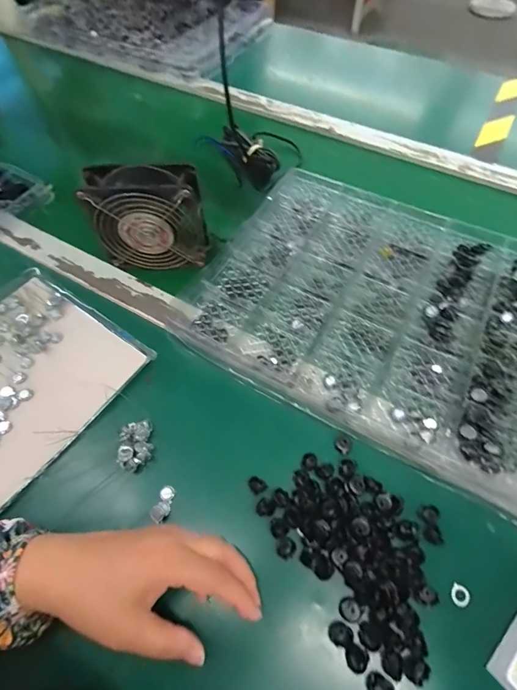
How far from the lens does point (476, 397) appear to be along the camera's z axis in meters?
0.351

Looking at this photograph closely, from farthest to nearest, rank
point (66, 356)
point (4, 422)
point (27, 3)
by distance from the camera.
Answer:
1. point (27, 3)
2. point (66, 356)
3. point (4, 422)

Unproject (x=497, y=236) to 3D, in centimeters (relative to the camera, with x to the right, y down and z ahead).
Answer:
(28.7, -13.0, 45.6)

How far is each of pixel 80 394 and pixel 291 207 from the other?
0.346m

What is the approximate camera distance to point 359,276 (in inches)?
17.66

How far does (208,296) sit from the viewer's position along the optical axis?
418mm

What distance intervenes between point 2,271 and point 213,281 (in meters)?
0.260

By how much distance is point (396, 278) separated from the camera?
1.489 ft

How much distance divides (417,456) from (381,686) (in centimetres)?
16.5

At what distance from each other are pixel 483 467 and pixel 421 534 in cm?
7.8

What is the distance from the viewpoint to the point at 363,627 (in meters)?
0.282

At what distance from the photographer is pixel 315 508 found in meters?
0.315

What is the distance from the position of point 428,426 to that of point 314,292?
184 mm

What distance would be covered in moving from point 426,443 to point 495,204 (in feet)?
1.518

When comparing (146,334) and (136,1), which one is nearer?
(146,334)

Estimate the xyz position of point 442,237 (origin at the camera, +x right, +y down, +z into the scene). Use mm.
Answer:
(228, -134, 472)

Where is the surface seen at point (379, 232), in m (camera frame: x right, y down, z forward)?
(0.155, -0.145, 0.489)

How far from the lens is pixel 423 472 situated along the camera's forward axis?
0.332 m

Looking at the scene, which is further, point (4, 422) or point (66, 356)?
point (66, 356)

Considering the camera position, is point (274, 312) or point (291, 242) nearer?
point (274, 312)

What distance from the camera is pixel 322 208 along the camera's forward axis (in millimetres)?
501

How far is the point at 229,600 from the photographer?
10.11 inches

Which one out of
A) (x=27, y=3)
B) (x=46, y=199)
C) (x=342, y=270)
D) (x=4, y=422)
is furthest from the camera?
(x=27, y=3)
